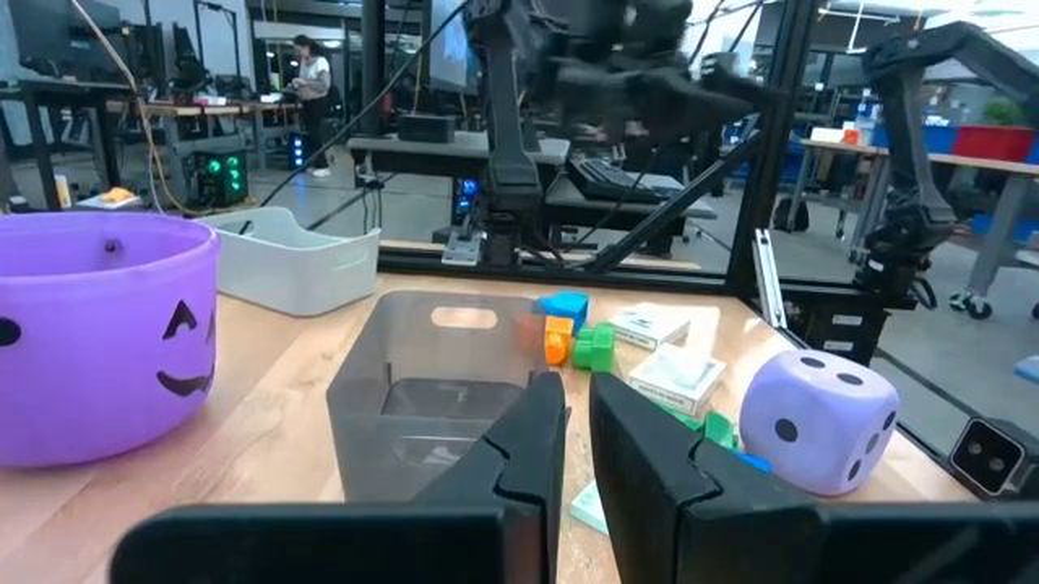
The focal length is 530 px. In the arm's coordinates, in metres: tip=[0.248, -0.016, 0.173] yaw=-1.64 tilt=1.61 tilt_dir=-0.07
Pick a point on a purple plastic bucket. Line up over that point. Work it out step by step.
Purple plastic bucket: pixel (98, 331)
Where the gripper would land: below the image
Gap right in the image ~ -0.246 m
Gap up in the image ~ 0.174 m
Image right, in the arm's axes = (cos(yaw), sin(yaw)) = (cos(-1.64), sin(-1.64)) = (-0.069, -0.998)
Image up, in the arm's axes = (-sin(yaw), cos(yaw)) = (0.998, -0.069)
Move = gap right * image right + gap up * image up = -0.246 * (-0.069, -0.998) + 0.174 * (0.998, -0.069) = (0.191, 0.234) m
Goal = tip + move = (0.248, -0.016) + (0.191, 0.234) = (0.439, 0.218) m
Length of the move = sqrt(0.191**2 + 0.234**2) = 0.302 m
Lined up already (within 0.02 m)? 0.302 >= 0.02, so no
